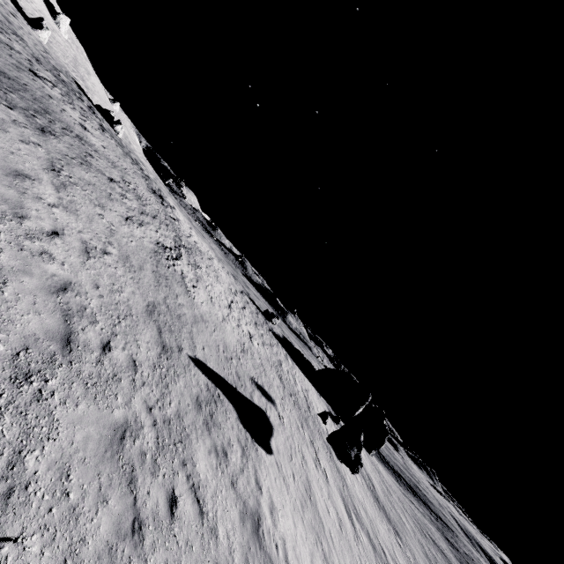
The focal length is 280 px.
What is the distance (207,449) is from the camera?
9000 mm

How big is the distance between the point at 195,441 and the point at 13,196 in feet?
28.7

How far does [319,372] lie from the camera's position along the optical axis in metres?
51.6

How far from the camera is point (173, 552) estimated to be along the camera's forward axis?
575 cm

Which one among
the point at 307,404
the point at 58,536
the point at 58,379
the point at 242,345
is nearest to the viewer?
the point at 58,536

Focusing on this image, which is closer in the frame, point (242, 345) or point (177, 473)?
point (177, 473)

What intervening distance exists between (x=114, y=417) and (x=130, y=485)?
4.81ft

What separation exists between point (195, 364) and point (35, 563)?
8160 mm

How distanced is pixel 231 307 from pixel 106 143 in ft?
48.8

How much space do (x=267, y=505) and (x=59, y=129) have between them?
18618mm

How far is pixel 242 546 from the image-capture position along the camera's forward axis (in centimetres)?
781

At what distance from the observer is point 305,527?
12.2 m

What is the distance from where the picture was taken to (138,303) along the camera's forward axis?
10719 mm

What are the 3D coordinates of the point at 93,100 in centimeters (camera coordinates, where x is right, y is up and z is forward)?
(-3494, 3363, 5238)

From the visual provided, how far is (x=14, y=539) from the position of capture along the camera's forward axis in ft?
12.3

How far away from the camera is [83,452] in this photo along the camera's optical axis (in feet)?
17.5

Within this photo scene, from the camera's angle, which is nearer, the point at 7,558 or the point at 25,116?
the point at 7,558

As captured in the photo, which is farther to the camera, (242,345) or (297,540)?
(242,345)

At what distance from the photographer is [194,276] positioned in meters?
19.1

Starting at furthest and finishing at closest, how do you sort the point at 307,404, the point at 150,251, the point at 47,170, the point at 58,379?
the point at 307,404
the point at 150,251
the point at 47,170
the point at 58,379

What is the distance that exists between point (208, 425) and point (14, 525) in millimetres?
6410

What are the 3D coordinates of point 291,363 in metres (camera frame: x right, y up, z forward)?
(1.13, -9.95, 34.44)

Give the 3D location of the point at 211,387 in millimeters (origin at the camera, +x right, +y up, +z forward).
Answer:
(-3007, -4464, 11953)
